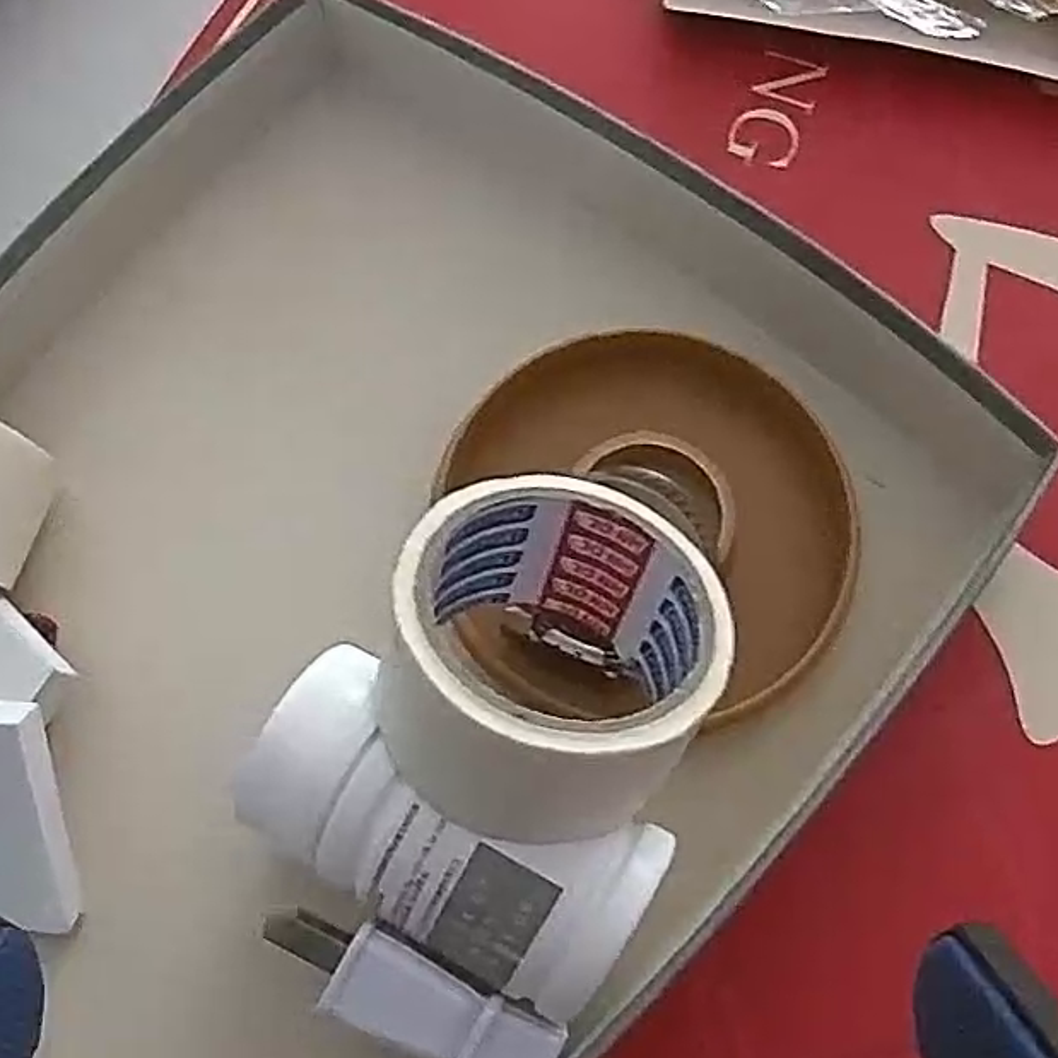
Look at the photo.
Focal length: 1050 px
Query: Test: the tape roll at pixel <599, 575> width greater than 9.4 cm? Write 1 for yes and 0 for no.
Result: 0
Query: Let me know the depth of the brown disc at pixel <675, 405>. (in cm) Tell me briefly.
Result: Its depth is about 20.7 cm.
